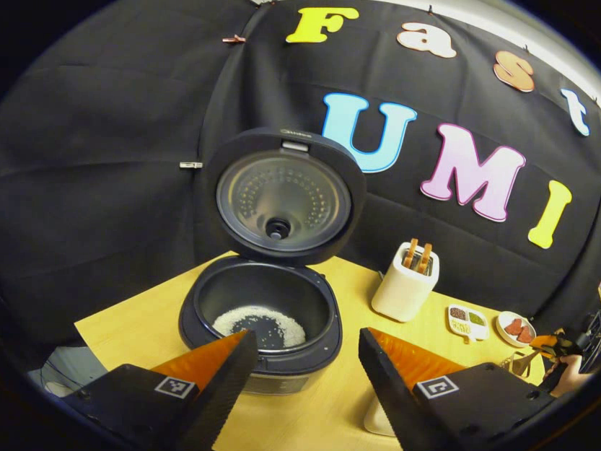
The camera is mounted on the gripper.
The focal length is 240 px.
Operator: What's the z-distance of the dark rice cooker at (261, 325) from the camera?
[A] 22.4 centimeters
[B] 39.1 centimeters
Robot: B
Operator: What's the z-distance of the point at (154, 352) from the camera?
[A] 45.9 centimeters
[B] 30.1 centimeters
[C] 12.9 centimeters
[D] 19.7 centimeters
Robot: B
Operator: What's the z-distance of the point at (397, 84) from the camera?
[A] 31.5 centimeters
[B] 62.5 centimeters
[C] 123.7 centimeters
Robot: B
